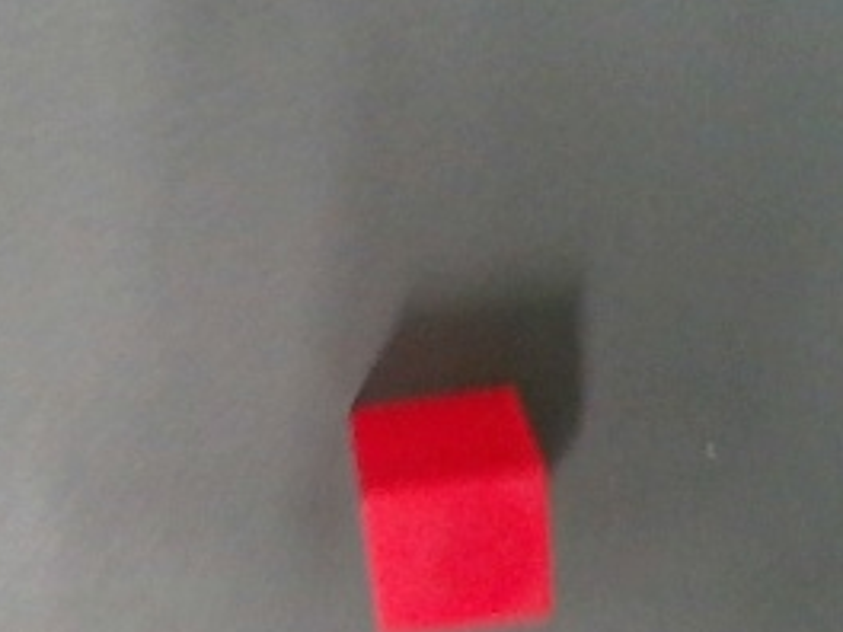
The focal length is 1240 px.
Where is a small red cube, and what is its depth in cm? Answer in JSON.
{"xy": [455, 480], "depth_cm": 23.4}
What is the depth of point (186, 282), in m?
0.251
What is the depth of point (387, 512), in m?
0.235
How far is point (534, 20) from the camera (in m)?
0.227
